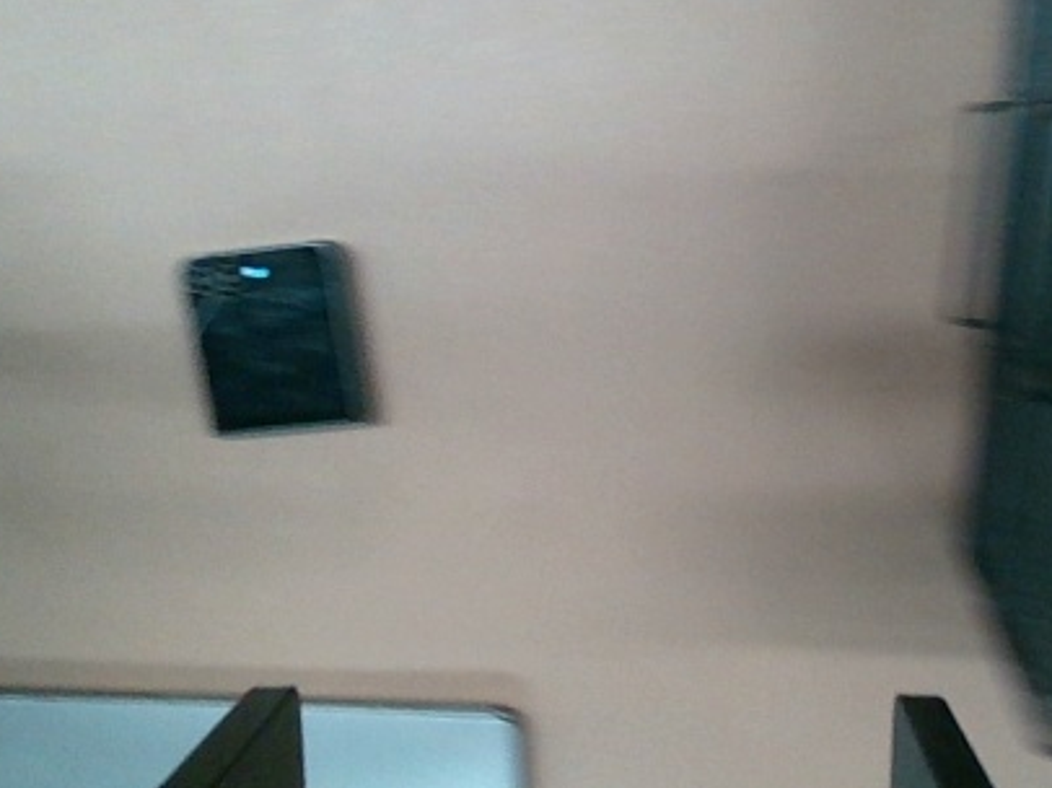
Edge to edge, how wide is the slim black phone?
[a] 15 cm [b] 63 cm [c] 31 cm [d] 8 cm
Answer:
d
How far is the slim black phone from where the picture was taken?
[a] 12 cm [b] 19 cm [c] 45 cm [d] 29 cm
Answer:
c
